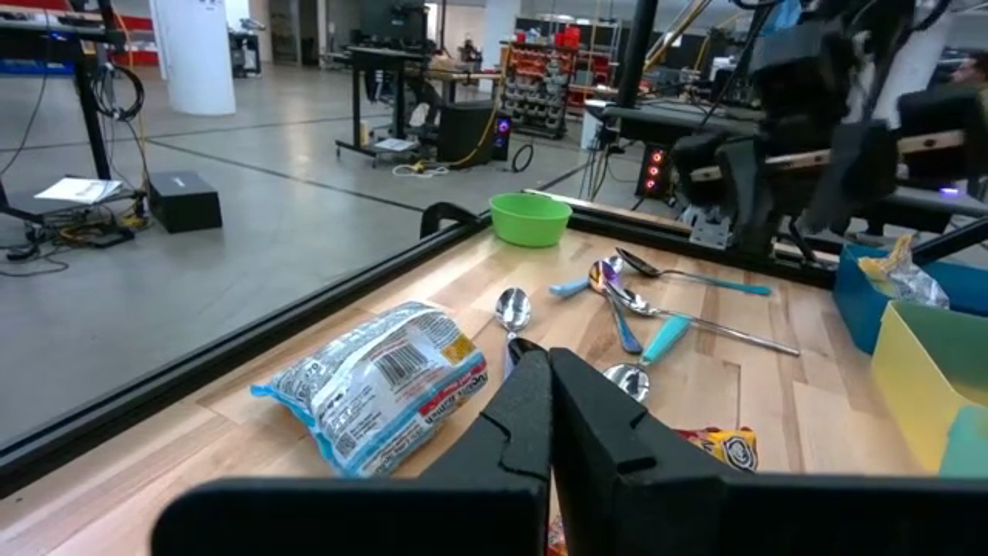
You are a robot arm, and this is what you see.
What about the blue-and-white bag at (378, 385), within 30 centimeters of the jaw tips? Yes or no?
Yes.
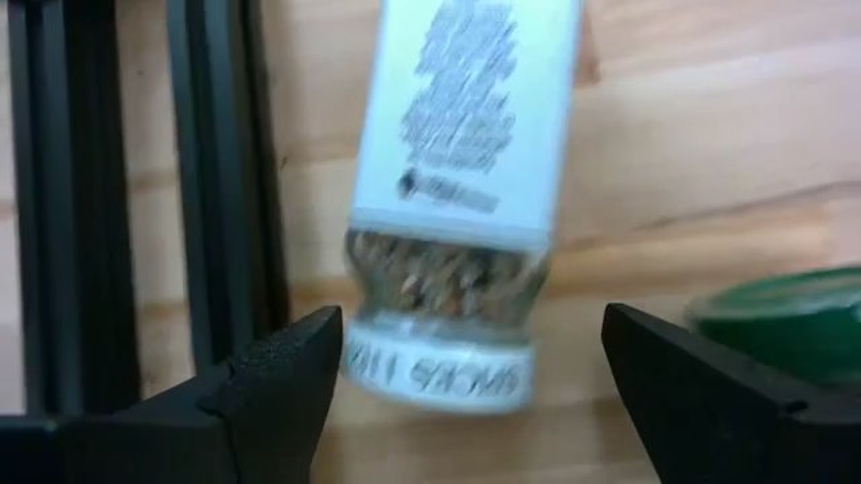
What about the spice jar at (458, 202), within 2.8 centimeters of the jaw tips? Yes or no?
No.
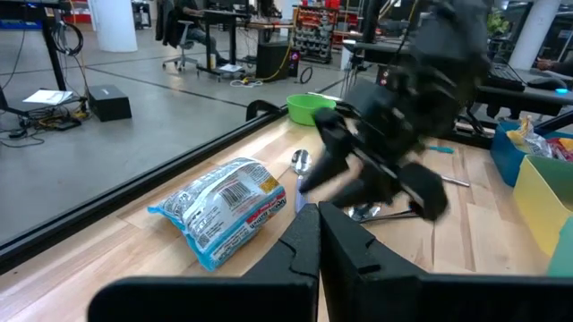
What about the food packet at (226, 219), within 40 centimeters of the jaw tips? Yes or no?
Yes.
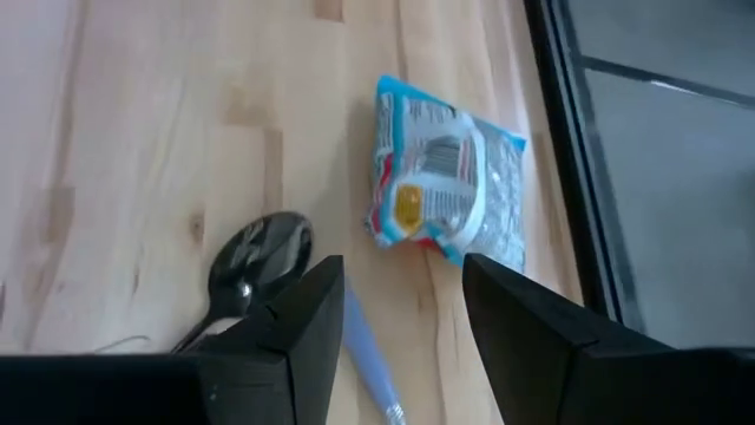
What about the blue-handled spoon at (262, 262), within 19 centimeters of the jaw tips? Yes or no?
Yes.
